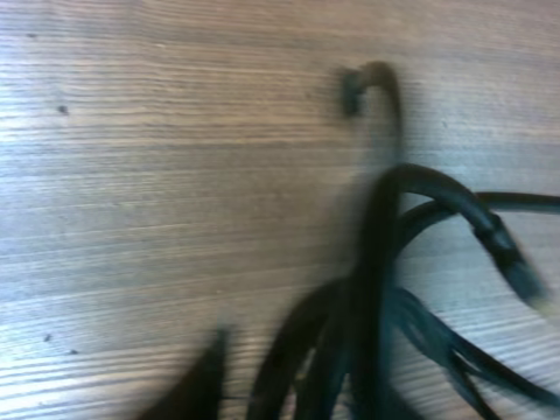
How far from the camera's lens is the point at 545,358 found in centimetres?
32.7

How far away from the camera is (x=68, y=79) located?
0.187 m

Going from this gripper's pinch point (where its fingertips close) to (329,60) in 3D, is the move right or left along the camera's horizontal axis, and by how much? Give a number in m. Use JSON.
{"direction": "right", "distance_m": 0.027}

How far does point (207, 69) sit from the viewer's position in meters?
0.202

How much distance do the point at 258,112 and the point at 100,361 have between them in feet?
0.561

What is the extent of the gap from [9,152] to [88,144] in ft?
0.116

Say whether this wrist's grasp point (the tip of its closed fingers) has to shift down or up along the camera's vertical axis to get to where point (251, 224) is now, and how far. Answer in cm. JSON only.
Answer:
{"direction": "up", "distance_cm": 2.5}

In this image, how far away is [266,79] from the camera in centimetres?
21.1

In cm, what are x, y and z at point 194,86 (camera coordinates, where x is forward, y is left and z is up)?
(20.3, 4.5, 6.5)

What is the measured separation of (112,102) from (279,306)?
153mm

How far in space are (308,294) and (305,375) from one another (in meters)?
0.058

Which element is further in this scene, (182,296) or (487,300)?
(487,300)

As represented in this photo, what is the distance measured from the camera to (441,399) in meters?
0.301

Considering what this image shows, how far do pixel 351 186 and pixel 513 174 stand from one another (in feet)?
0.429

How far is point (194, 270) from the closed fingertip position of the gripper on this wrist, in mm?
140

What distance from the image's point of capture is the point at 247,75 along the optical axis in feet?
0.683

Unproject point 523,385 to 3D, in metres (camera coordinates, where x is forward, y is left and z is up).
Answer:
(0.327, -0.217, -0.157)

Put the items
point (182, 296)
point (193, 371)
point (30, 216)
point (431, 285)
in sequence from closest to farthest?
point (193, 371), point (30, 216), point (182, 296), point (431, 285)

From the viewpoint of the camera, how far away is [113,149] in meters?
0.200

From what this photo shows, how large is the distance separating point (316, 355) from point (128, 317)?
4.86 inches

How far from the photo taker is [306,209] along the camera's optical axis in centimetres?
23.5

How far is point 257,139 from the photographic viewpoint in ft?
0.713

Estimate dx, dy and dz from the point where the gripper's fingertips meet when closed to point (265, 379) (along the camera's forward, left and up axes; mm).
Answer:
(158, 12, -80)

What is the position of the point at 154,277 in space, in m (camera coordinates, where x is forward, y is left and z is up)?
(0.220, 0.072, -0.039)

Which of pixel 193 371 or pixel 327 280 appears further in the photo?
pixel 327 280

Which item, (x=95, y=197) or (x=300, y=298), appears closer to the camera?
(x=95, y=197)

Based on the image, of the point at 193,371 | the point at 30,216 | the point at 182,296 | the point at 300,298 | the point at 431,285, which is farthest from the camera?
the point at 431,285
